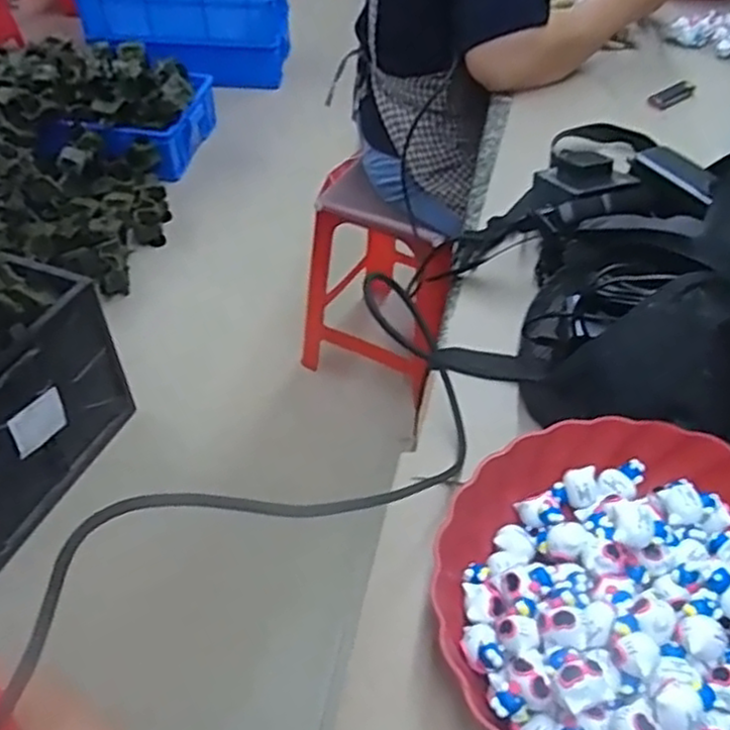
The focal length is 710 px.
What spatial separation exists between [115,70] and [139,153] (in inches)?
10.81

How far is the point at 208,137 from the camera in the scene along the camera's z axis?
7.934ft

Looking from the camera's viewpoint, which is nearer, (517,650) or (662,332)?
(517,650)

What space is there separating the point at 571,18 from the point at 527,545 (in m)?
0.73

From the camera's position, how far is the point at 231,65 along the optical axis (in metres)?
2.71

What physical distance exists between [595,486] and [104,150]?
1.99m

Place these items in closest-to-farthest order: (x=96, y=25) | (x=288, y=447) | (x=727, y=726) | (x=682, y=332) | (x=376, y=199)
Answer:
(x=727, y=726), (x=682, y=332), (x=376, y=199), (x=288, y=447), (x=96, y=25)

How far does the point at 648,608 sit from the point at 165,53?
269.5cm

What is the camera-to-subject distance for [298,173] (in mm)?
2056

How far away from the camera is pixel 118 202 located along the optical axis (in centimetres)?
203.4

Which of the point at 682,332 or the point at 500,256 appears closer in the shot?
the point at 682,332

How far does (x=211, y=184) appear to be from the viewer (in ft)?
7.38

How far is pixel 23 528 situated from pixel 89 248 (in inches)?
33.08

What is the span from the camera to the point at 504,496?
0.43m

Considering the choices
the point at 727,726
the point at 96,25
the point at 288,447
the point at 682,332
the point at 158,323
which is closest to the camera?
the point at 727,726

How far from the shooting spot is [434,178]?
3.779ft

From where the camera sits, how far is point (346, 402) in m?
1.54

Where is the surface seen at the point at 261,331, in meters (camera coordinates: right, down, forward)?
(-0.237, -0.072, 1.678)

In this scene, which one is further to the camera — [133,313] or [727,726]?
[133,313]

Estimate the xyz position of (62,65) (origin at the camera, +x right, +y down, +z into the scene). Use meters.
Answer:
(-0.877, -0.865, 2.246)

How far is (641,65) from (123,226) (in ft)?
4.56

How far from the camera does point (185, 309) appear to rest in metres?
1.75

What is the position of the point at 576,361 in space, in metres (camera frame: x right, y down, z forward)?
(0.142, -0.001, 0.468)
